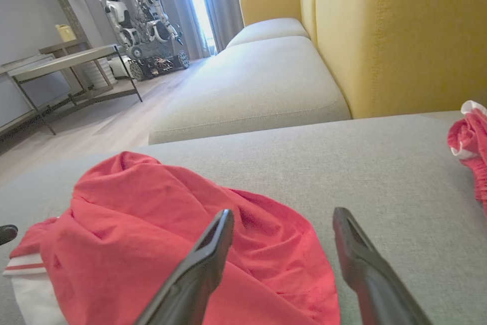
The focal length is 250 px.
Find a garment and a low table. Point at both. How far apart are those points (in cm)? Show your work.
Garment: pixel (169, 237), depth ~ 18.0 cm
Low table: pixel (59, 61), depth ~ 166.9 cm
Difference in the image plane ~ 177.2 cm
Depth difference = 166.9 - 18.0 = 148.9 cm
Total distance = sqrt(difference in the image plane**2 + depth difference**2) = sqrt(177.2**2 + 148.9**2) = 231.5 cm
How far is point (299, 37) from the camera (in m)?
1.352
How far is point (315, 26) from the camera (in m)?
1.454
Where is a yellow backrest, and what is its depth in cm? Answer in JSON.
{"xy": [410, 51], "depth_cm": 47.8}
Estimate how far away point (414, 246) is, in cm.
21.8
